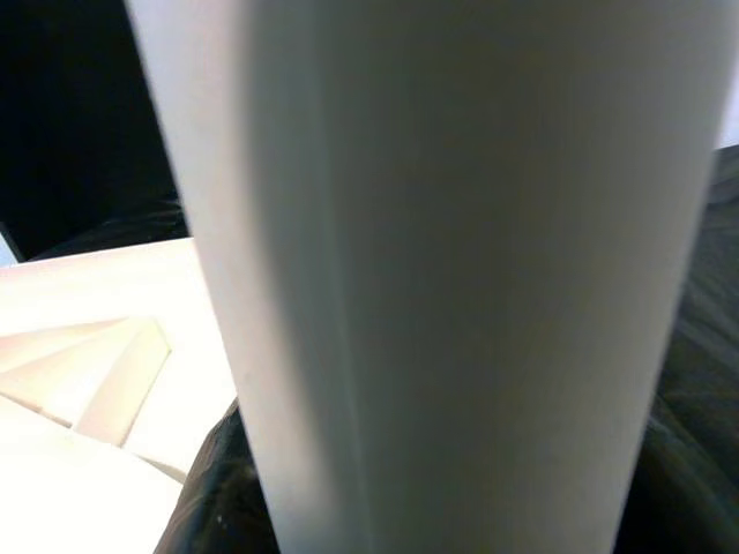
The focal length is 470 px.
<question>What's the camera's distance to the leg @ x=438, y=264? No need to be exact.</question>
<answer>0.05 metres</answer>
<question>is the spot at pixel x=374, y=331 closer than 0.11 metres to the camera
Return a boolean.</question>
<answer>true</answer>
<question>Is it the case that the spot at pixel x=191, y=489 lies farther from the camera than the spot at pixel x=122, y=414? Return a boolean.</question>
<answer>false</answer>
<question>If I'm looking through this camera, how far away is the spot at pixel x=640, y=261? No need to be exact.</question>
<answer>0.05 metres</answer>
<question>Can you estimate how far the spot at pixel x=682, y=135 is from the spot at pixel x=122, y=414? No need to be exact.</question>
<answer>0.29 metres</answer>
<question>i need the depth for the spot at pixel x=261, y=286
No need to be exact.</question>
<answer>0.05 metres</answer>
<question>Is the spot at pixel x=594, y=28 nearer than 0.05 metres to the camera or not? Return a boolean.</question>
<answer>true</answer>
